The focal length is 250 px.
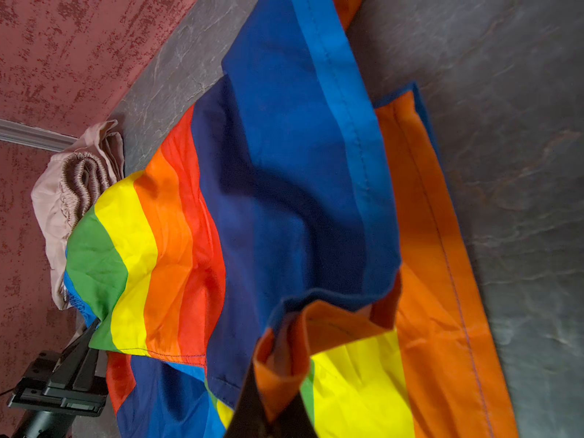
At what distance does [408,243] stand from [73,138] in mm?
838

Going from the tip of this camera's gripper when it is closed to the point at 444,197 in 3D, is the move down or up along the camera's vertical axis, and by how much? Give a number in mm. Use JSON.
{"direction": "up", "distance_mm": 59}

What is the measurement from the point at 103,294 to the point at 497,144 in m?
0.40

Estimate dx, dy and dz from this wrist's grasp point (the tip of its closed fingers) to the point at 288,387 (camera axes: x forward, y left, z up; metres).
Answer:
(-0.027, -0.011, 0.006)

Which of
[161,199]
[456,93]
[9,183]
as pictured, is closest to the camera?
[456,93]

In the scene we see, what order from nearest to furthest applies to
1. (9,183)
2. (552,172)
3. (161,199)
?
(552,172) → (161,199) → (9,183)

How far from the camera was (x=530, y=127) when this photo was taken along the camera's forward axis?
0.13 meters

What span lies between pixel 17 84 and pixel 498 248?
2.414 feet

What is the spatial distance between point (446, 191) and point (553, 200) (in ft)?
0.13

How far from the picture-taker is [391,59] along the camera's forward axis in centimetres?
16.4

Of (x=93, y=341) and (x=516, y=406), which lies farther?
(x=93, y=341)

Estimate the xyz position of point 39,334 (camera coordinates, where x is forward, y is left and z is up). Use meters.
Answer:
(0.520, 0.593, -0.256)

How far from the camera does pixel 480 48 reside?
0.14 metres

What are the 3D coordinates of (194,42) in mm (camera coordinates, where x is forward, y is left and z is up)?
(303, 127, 215)

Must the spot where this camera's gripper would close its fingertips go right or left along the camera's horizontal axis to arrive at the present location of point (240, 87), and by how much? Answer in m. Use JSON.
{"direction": "left", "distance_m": 0.027}

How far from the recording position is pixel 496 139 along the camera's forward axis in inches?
5.29

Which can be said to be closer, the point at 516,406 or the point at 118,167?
the point at 516,406

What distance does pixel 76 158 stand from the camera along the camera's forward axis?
15.13 inches

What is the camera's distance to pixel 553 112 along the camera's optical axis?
0.12 m

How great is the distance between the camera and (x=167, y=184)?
236 millimetres

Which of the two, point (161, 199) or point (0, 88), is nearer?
point (161, 199)

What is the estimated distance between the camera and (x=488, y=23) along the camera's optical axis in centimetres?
13.8

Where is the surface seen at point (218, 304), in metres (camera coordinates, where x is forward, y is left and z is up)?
(0.199, 0.061, -0.066)

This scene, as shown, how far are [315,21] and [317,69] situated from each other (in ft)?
0.08

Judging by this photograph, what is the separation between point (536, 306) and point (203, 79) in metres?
0.34

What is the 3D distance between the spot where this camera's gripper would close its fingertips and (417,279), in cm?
9.4

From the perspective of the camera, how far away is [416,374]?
0.14 meters
